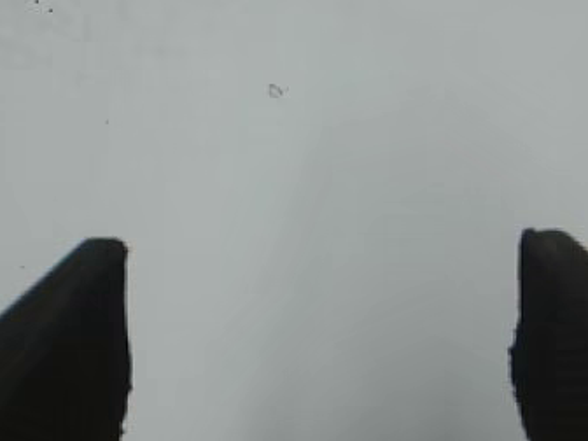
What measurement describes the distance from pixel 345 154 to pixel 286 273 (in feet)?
0.217

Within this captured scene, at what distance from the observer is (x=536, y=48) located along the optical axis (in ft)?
1.418

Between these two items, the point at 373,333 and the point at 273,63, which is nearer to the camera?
the point at 373,333

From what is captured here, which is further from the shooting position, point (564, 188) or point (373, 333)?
point (564, 188)

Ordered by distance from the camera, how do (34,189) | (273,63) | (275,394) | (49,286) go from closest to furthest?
(49,286)
(275,394)
(34,189)
(273,63)

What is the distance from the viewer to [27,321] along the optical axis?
0.096 meters

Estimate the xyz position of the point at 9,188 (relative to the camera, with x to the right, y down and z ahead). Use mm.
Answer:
(-122, -15, 377)

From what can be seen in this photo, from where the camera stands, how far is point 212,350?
0.346m

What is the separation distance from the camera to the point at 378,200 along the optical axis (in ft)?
1.256

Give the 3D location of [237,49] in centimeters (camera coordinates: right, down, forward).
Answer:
(-2.8, -8.5, 42.1)

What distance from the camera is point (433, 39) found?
431mm

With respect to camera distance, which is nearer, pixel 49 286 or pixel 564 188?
pixel 49 286

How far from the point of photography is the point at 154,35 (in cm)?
42.3

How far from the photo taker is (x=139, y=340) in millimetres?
347

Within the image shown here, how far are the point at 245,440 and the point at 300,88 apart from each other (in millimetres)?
167

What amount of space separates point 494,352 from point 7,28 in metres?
0.273

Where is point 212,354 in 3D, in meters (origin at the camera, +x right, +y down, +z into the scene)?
(-0.031, 0.052, 0.345)

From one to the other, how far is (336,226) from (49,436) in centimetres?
28.7

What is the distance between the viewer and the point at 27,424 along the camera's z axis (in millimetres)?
85

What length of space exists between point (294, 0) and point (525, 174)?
0.149 meters

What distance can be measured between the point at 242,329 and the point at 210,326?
13 millimetres

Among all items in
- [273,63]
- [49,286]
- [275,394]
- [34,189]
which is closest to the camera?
[49,286]

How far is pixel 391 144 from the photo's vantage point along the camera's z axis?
398mm
